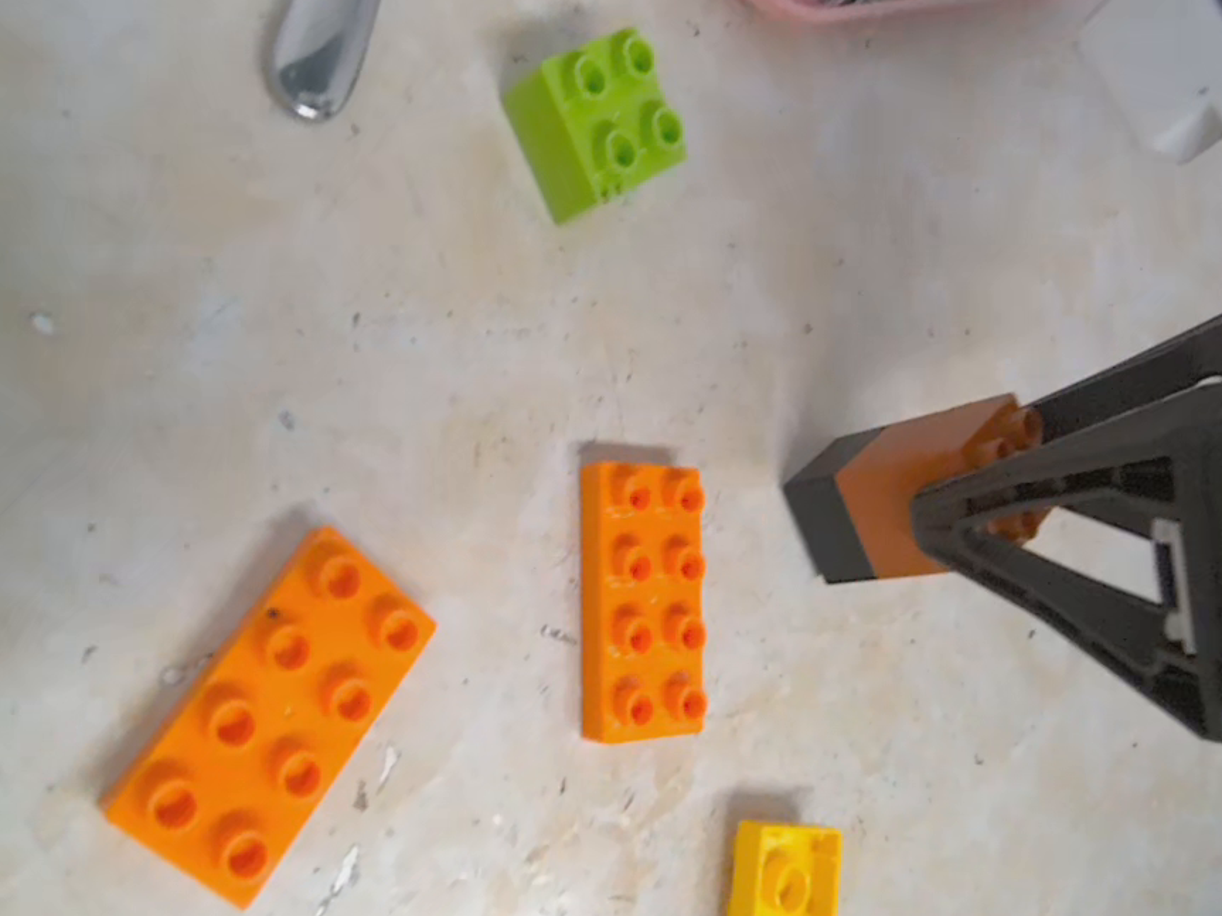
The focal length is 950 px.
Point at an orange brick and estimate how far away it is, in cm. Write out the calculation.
Location: (244, 763)
Endpoints: (211, 667), (345, 765)
Apparent span = sqrt((345 - 211)^2 + (765 - 667)^2) = 166 px
True span: about 3.2 cm
Distance = focal length * true span / apparent span = 950 * 3.2 / 166 = 18.3 cm
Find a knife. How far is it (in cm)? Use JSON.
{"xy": [319, 50], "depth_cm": 19.8}
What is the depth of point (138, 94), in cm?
18.1
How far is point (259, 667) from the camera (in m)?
0.180
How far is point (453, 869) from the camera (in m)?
0.211
